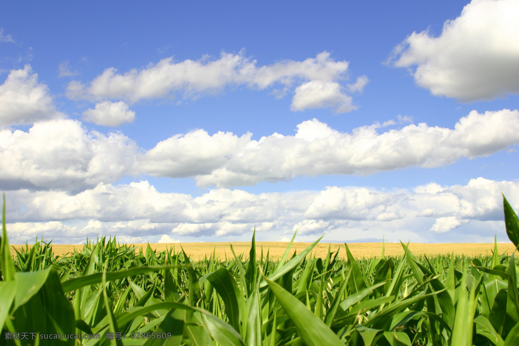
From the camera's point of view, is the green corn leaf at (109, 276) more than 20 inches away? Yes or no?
Yes.

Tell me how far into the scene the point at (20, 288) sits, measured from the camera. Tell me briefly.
The point at (20, 288) sits 121.7 centimeters from the camera.

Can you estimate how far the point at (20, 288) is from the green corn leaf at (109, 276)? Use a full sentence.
The 3D distance between the green corn leaf at (109, 276) and the point at (20, 288) comes to 24.8 centimeters.

